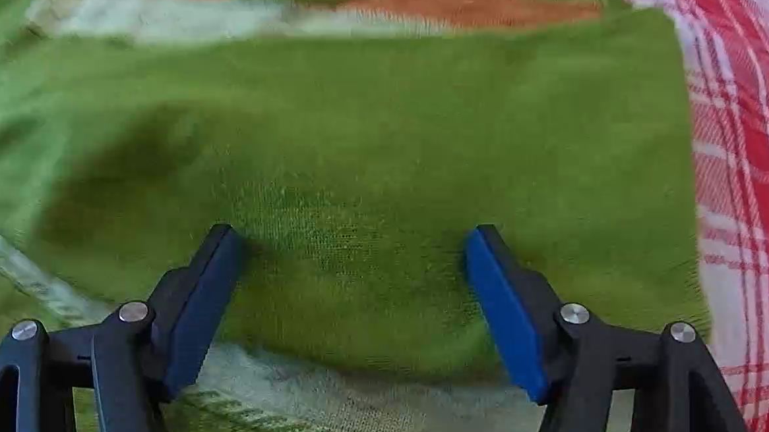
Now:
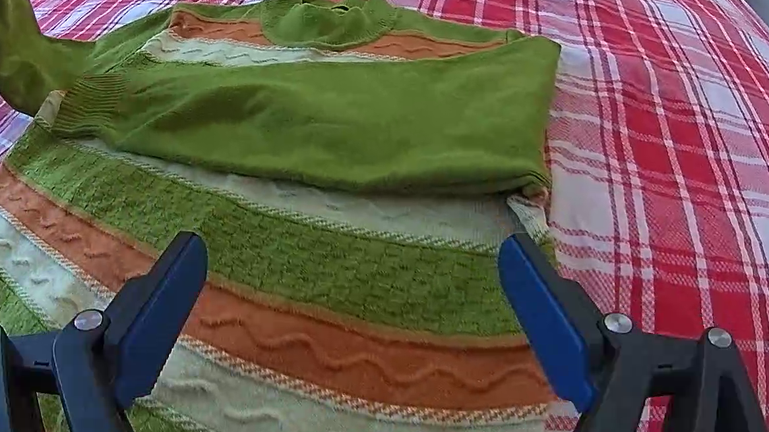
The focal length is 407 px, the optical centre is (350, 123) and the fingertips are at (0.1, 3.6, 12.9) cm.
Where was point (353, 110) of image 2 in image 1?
[369, 159]
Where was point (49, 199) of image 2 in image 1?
out of view
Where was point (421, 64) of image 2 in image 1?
[478, 42]
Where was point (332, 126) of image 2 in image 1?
[333, 202]
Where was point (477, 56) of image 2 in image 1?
[566, 34]
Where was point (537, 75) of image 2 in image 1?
[674, 89]
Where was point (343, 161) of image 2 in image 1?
[365, 297]
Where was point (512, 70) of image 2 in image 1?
[632, 72]
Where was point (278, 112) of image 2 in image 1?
[230, 170]
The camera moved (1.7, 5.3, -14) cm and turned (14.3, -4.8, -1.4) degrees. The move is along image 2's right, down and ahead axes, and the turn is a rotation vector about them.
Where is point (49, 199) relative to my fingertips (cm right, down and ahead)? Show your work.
Match in image 1: out of view, so can't triangulate
Estimated depth ≈ 22.1 cm
Right of the camera ≈ -20.8 cm
Down from the camera ≈ 5.3 cm
Offset = (right, down, depth) − fingertips = (-20.8, 5.3, 22.1) − (0.1, 3.6, 12.9) = (-20.9, 1.7, 9.2) cm
Would the fingertips close on that exact spot? no
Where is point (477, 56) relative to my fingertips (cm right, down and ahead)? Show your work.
Match in image 1: (566, 34)
Lens distortion: too large to triangulate
Estimated depth ≈ 29.6 cm
Right of the camera ≈ 9.6 cm
Down from the camera ≈ -5.1 cm
Offset = (right, down, depth) − fingertips = (9.6, -5.1, 29.6) − (0.1, 3.6, 12.9) = (9.5, -8.7, 16.7) cm
Would the fingertips close on that exact spot? no
